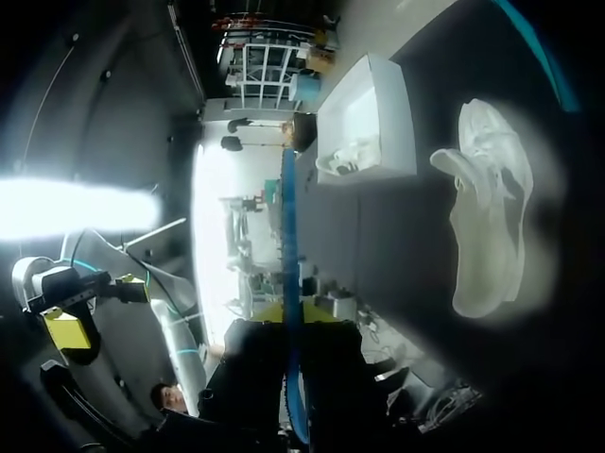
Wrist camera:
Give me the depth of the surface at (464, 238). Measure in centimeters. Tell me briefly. The z-distance from the camera to the surface at (464, 238) is 16.9 centimeters.
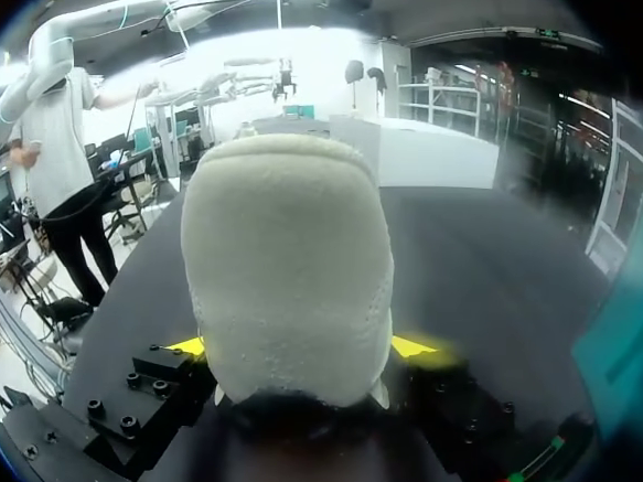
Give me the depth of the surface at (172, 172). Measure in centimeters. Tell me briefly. The z-distance from the camera to the surface at (172, 172) is 179.0 centimeters.
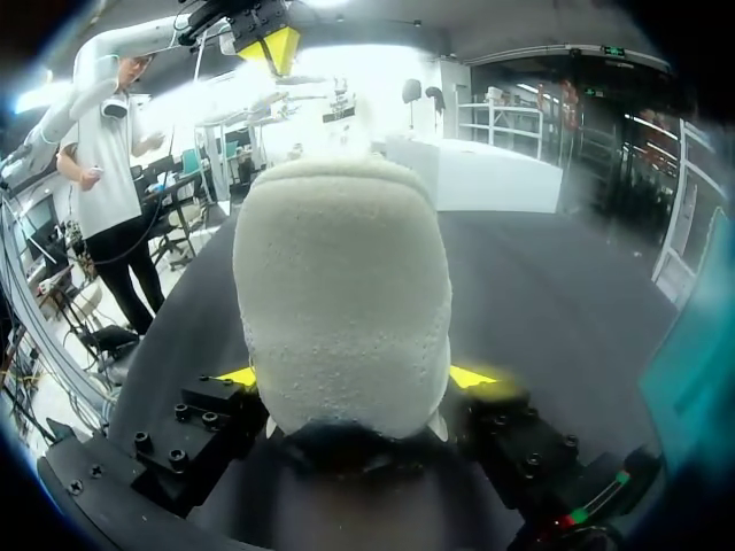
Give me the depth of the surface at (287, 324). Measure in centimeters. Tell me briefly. The z-distance from the camera to the surface at (287, 324) is 6.6 centimeters.
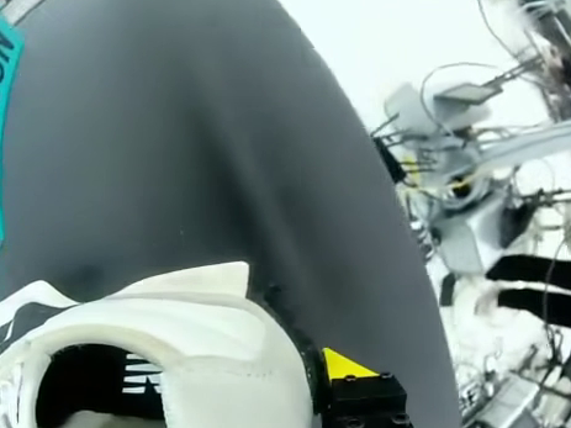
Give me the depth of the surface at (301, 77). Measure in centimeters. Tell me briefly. The z-distance from the camera to the surface at (301, 77) is 23.6 centimeters.
